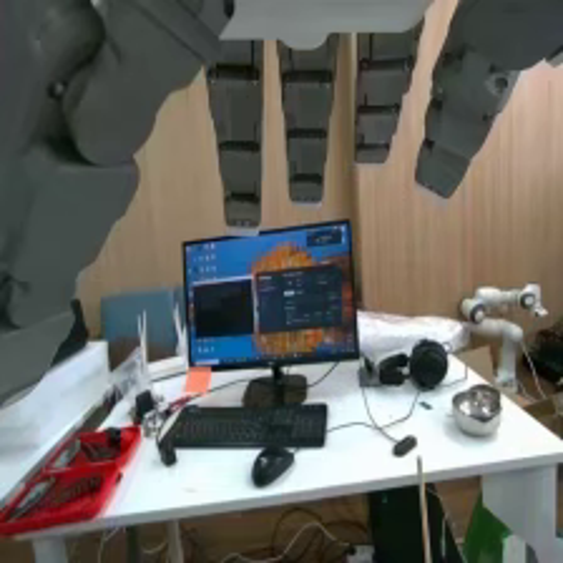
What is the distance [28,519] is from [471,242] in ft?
9.403

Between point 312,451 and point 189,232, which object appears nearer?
point 312,451

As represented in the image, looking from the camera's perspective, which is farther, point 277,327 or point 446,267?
point 446,267

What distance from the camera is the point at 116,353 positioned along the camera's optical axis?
2.265 metres

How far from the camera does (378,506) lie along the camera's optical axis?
1.047 meters

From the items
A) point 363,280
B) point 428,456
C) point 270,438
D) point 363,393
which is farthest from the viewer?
point 363,280

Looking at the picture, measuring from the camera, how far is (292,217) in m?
2.728

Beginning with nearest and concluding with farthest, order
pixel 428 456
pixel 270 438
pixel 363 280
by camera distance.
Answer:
pixel 428 456 → pixel 270 438 → pixel 363 280

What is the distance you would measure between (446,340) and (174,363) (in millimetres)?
1047

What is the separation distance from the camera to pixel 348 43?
2.610 metres

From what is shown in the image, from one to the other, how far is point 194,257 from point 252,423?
17.64 inches

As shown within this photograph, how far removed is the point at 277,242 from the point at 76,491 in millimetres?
709

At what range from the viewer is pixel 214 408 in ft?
3.430

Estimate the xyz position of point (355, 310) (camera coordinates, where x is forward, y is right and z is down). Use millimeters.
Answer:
(1056, 215, 70)

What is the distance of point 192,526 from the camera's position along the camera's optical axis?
1778mm

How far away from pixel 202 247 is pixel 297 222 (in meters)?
1.669

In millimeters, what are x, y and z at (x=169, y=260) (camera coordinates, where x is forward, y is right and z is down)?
(2736, -918, -121)

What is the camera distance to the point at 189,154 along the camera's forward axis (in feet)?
8.748

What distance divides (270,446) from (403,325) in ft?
1.860

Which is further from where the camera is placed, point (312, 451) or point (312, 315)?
point (312, 315)

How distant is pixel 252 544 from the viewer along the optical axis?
1.639 m

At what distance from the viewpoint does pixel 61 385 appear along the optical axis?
1.101 meters

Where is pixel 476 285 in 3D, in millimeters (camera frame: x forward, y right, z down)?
(2715, 1515, 30)
